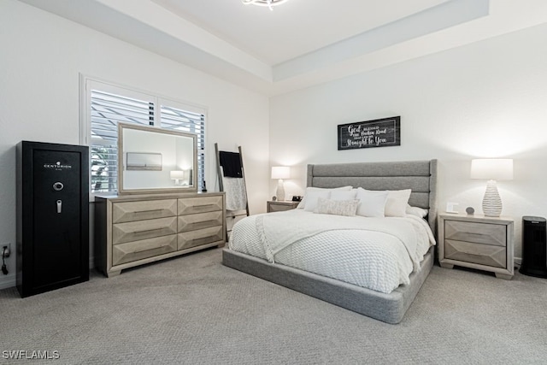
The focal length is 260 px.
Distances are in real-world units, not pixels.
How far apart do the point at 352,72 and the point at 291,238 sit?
3.09 meters

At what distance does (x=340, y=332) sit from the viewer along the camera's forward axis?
186 cm

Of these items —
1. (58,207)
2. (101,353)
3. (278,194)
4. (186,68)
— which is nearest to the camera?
(101,353)

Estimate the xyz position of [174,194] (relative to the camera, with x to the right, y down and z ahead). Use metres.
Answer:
(-1.31, 0.16, 3.45)

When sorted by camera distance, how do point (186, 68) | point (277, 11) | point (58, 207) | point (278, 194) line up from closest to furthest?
point (58, 207)
point (277, 11)
point (186, 68)
point (278, 194)

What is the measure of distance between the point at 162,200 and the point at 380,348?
279 cm

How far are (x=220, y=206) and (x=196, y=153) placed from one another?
905mm

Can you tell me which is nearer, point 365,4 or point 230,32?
point 365,4

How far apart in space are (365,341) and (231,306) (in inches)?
42.9

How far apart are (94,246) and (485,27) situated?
17.3 feet

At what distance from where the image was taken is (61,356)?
1617 mm

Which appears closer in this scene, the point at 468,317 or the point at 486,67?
the point at 468,317

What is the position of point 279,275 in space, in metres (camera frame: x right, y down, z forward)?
(0.06, 0.94, 2.63)

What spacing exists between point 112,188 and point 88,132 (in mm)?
725

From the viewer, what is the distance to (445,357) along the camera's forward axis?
1.59 m

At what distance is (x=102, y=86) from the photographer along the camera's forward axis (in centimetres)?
316

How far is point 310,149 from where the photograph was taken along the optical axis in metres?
4.92

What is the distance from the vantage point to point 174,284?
2.70 meters

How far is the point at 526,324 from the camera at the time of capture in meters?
1.94

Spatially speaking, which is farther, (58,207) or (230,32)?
(230,32)

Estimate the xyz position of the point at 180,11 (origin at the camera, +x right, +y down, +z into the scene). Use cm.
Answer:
(-111, -205, 312)

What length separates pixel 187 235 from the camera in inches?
141

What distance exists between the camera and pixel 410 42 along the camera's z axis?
3.29 m
